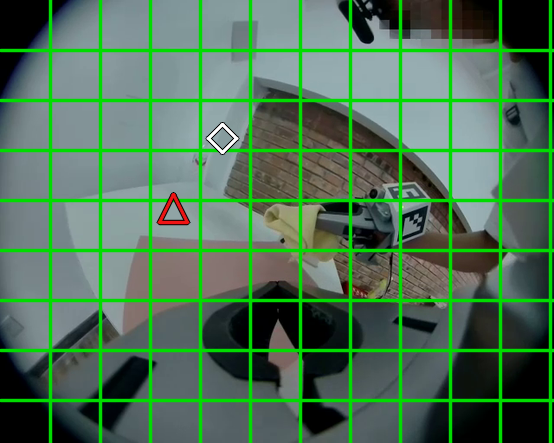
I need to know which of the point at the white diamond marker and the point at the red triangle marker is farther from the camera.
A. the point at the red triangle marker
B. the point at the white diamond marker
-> B
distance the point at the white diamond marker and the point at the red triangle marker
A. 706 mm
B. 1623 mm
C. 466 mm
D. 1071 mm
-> C
